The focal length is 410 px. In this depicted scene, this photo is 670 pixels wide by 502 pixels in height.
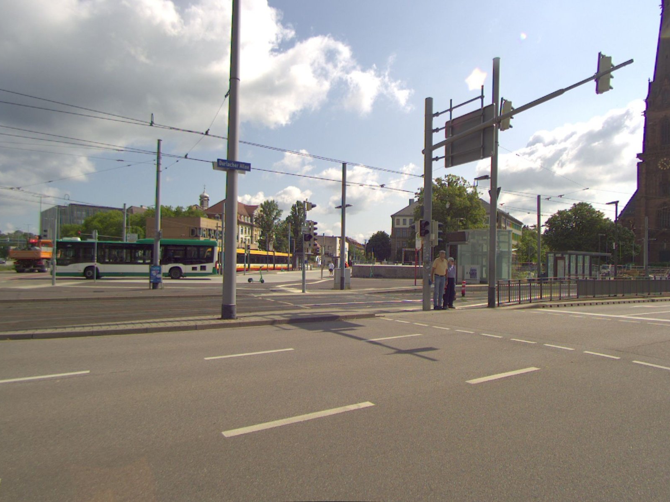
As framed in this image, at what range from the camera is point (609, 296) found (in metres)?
19.2

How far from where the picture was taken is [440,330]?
8691 mm

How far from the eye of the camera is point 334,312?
11.1 meters

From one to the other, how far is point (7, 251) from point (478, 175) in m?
43.4

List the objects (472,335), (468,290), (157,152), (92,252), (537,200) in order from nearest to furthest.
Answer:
(472,335)
(157,152)
(468,290)
(92,252)
(537,200)

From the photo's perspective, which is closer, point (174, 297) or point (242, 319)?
point (242, 319)

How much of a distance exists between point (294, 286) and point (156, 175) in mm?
9366

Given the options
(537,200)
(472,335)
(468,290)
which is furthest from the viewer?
(537,200)

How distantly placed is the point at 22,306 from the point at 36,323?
12.5 ft

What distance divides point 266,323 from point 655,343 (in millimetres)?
7730

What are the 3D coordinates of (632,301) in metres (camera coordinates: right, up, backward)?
(12.88, -2.11, -17.82)

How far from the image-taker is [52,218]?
76.8 ft

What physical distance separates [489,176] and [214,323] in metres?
11.5

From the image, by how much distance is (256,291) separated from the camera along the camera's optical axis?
64.9ft

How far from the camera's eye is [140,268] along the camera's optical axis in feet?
107

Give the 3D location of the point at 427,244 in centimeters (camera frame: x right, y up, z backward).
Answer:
(317, 22, -1410)

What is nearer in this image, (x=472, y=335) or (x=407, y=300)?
(x=472, y=335)

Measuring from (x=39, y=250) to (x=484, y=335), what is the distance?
151 feet

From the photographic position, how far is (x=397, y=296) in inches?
754

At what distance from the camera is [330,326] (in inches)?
360

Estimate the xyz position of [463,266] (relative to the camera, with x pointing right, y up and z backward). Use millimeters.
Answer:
(10146, -1185, -32498)

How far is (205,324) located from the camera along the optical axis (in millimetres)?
9308

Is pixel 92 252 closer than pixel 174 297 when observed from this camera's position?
No
